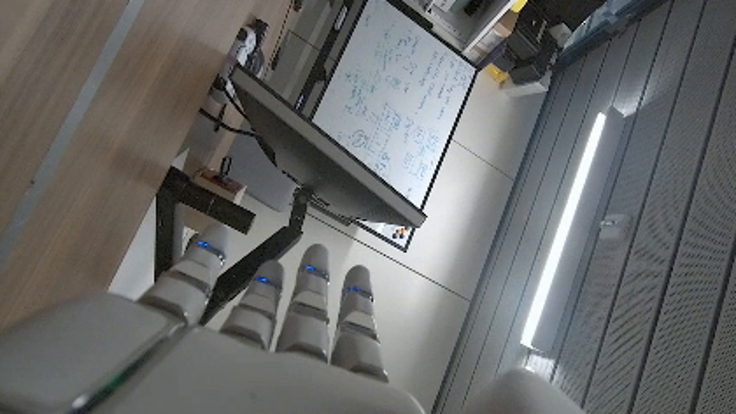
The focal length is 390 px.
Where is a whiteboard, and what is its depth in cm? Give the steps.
Location: (395, 97)
Edges: (335, 71), (453, 125)
Span in pixels = sqrt((453 - 335)**2 + (125 - 71)**2) = 130 px
Physical span ~ 75.0 cm
Depth = focal length * physical span / span in pixels = 390 * 75.0 / 130 = 225.0 cm
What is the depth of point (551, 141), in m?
2.600
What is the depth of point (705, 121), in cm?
162.5
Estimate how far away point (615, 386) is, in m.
1.519
